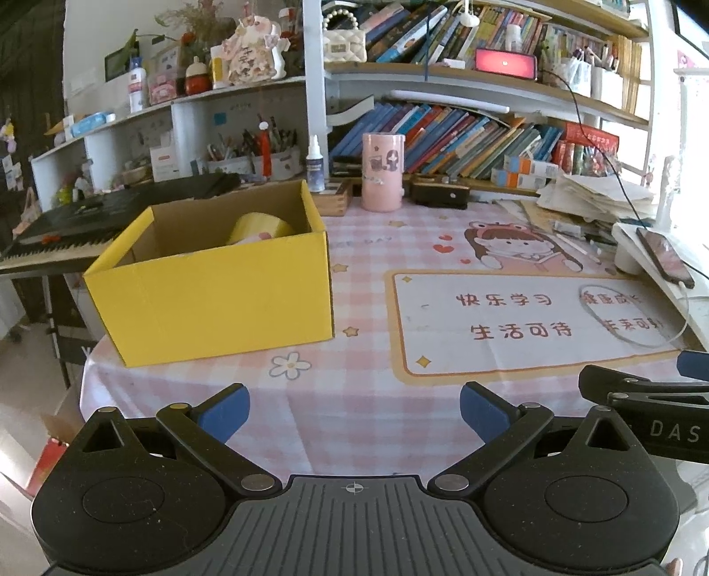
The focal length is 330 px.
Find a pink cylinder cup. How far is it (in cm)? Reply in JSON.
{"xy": [382, 172], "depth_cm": 61.6}
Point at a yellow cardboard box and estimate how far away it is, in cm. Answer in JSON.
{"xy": [213, 292], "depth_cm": 27.3}
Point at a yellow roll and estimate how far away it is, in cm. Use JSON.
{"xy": [258, 226], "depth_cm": 37.9}
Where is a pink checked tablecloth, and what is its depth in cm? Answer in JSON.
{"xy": [354, 398], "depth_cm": 28.1}
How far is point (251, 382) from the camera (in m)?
0.29
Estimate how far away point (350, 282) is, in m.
0.43
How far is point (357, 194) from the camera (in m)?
0.76
